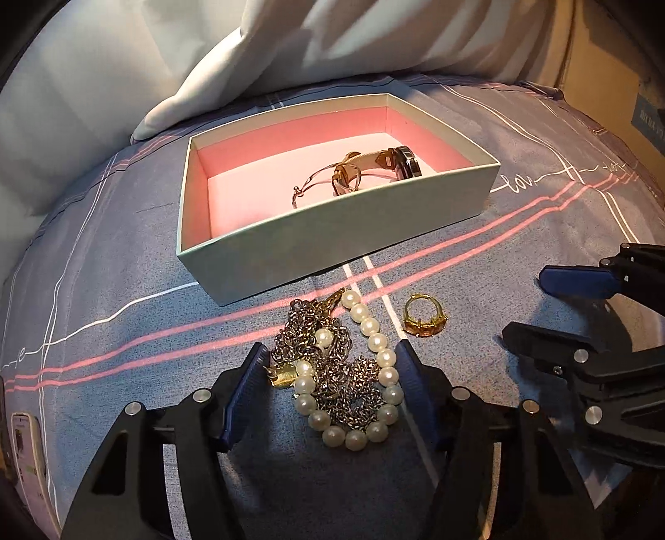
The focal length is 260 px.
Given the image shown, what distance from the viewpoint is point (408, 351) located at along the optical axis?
0.10m

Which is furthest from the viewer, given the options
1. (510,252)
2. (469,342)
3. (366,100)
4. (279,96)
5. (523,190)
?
(279,96)

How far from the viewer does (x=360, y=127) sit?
229 mm

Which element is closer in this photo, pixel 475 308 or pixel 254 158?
pixel 475 308

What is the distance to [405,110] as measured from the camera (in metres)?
0.20

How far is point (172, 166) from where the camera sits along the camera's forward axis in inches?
9.24

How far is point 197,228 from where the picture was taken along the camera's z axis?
13.6cm

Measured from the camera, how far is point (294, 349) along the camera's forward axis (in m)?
0.12

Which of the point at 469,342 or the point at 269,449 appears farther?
the point at 469,342

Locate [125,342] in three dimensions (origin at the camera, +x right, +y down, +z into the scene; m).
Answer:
(-0.135, 0.041, 0.122)

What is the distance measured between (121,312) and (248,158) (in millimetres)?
173

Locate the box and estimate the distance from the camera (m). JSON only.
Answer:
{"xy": [333, 237], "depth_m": 0.128}

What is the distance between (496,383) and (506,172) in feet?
0.66

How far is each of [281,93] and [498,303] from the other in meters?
0.40

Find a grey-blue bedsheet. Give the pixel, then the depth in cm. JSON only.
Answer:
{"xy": [125, 233], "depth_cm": 18.2}

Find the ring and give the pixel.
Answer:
[424,318]

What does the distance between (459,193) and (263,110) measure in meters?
0.29

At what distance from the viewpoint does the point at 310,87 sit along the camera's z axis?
319 millimetres

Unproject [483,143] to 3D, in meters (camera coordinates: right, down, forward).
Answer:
(0.160, -0.146, 0.209)

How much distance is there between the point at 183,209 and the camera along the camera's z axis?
4.54 inches

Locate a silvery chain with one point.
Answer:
(308, 332)
